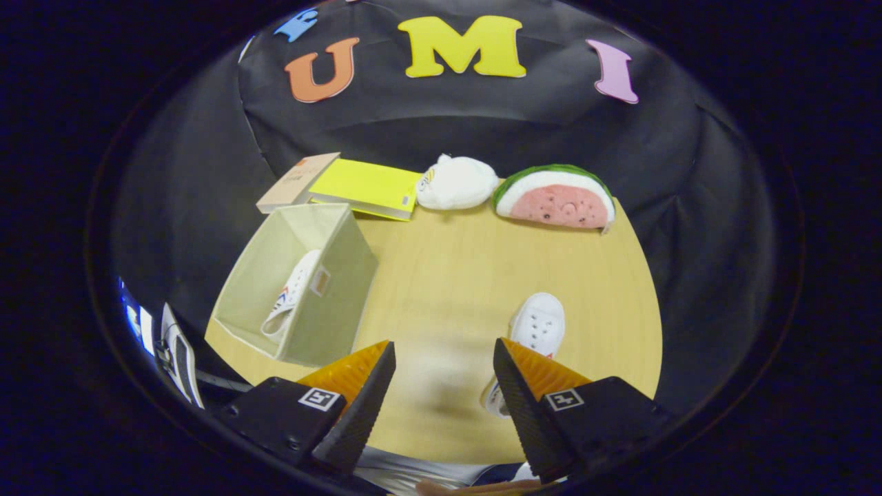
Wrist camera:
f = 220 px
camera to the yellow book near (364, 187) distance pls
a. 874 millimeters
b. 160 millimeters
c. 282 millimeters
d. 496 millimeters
d.

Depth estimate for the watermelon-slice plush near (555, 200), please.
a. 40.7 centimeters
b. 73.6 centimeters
a.

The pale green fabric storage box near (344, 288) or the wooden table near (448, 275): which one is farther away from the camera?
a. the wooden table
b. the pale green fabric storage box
a.

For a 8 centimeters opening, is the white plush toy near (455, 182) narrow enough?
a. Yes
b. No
b.

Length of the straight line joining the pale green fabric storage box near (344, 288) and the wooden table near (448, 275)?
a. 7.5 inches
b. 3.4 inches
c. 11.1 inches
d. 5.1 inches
a.

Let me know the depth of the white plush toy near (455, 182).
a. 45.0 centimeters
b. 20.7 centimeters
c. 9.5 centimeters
a.

